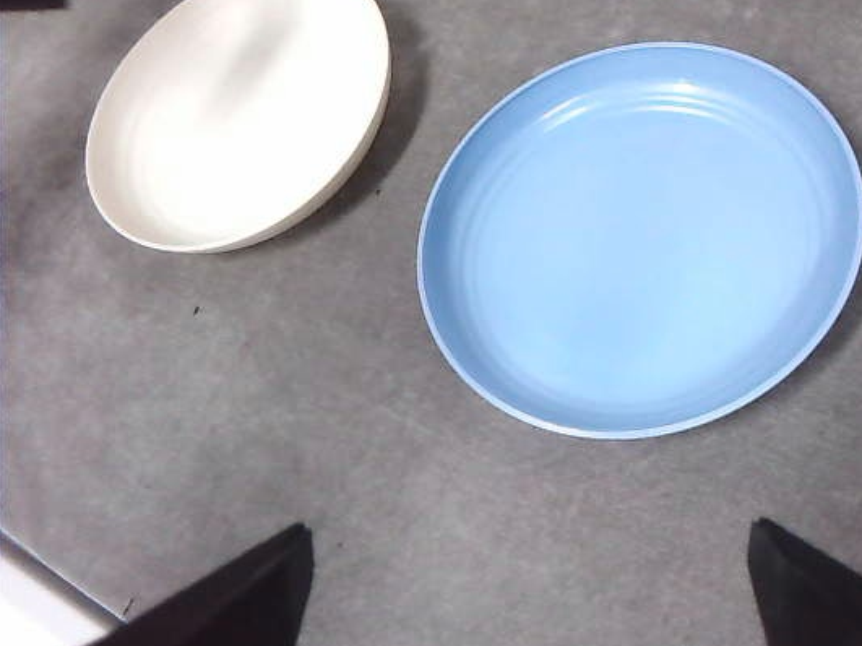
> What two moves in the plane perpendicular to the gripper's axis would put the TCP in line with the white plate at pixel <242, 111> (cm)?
The in-plane displacement from the gripper axis to the white plate at pixel <242, 111> amounts to 17.6 centimetres to the left and 5.7 centimetres up.
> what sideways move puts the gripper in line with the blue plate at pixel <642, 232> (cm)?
My estimate is 5.3 centimetres to the right.
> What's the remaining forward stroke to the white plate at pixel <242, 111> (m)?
Approximately 0.371 metres.
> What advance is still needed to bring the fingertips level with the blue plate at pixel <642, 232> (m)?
The blue plate at pixel <642, 232> is 0.245 metres ahead.
